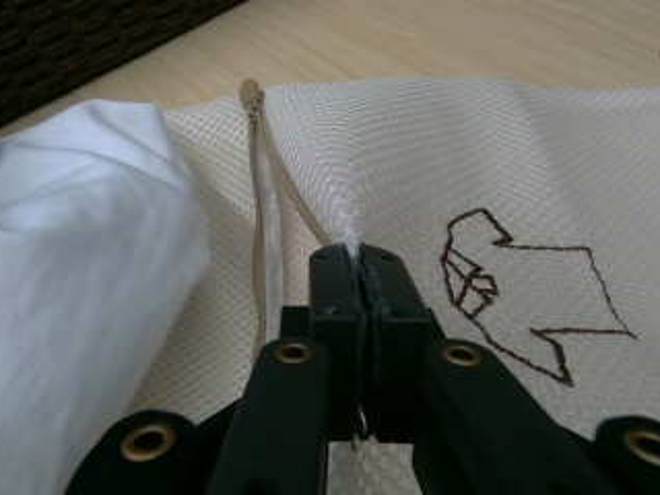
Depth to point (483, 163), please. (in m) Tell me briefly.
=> About 0.205 m from the camera.
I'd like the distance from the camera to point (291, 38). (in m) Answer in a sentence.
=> It's about 0.327 m away.
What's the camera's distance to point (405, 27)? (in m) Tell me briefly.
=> Estimated at 0.320 m.
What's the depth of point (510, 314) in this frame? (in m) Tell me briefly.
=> About 0.174 m.
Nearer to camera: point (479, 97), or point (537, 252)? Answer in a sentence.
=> Point (537, 252) is closer to the camera.
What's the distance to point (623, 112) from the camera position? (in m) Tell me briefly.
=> Looks like 0.246 m.
